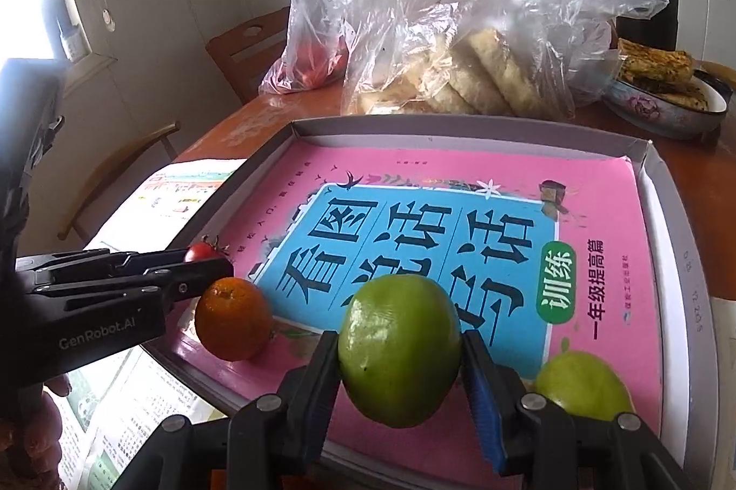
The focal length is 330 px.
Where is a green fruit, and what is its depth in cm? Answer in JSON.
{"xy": [398, 347], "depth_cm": 9.4}
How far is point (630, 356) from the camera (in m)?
0.120
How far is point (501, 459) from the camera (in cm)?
6.4
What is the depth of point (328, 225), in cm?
21.5
